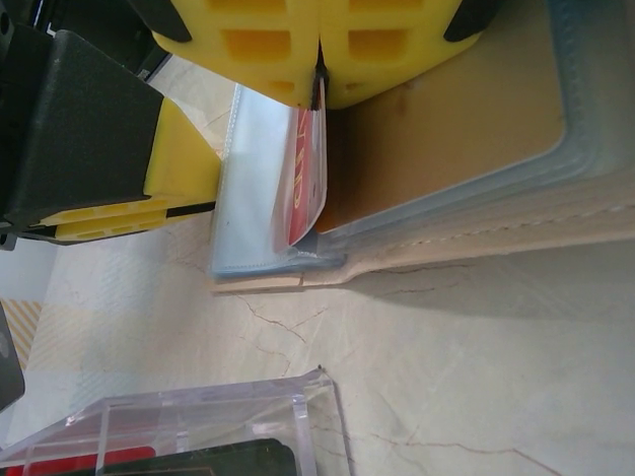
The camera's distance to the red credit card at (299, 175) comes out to eleven centimetres.
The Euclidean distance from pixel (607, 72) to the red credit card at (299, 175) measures seven centimetres.
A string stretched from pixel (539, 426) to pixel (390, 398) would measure three centimetres.
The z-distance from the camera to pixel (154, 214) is sixteen centimetres.
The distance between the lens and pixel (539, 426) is six centimetres.
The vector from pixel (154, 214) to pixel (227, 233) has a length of four centimetres.
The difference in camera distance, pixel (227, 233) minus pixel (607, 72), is eight centimetres.
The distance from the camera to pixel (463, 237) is eight centimetres.
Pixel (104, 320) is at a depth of twenty-six centimetres.
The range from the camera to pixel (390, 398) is eight centimetres.
